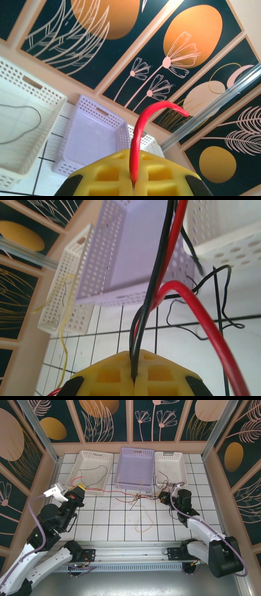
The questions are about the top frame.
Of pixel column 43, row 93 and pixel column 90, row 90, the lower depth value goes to pixel column 43, row 93.
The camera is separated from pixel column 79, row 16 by 54 centimeters.
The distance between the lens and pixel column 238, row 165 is 74 centimeters.
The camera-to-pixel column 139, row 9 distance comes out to 56 centimeters.
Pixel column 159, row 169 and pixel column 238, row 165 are 88 centimeters apart.
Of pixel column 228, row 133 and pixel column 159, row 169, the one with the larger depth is pixel column 228, row 133.
